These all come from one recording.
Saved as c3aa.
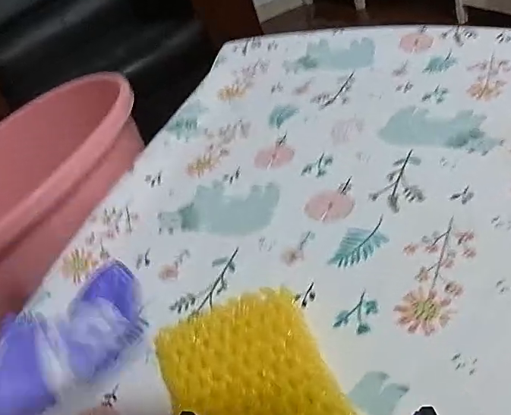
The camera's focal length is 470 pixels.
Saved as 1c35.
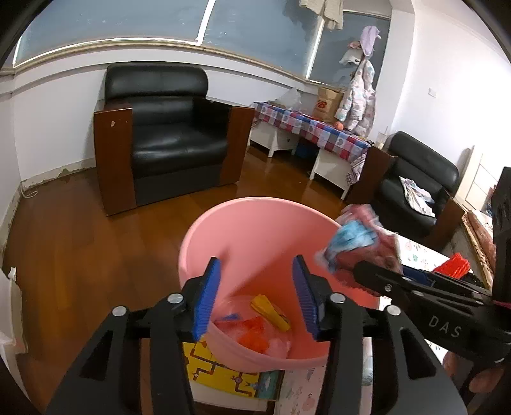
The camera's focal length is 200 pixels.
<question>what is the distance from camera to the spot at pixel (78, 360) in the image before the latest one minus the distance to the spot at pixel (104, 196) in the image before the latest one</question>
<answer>Around -11.0 cm.</answer>
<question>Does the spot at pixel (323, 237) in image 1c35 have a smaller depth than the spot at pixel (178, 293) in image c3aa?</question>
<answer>No.</answer>
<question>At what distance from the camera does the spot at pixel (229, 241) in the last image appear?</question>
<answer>Around 27.0 cm.</answer>
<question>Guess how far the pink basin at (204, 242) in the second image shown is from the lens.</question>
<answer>Around 21.9 cm.</answer>
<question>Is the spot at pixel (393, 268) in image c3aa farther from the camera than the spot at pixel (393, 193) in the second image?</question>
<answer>No.</answer>
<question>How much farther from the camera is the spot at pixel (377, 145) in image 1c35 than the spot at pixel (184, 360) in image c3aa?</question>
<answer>108.5 cm.</answer>
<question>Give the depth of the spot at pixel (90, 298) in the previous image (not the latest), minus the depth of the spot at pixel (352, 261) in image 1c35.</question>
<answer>4.2 cm.</answer>
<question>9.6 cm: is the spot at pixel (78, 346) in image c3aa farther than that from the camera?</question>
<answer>Yes.</answer>
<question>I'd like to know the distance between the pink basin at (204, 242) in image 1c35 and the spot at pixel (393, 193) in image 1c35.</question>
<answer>Around 141.7 cm.</answer>
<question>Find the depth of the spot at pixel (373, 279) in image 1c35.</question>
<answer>Around 11.5 cm.</answer>
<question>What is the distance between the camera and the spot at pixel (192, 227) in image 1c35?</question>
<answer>Around 19.9 cm.</answer>
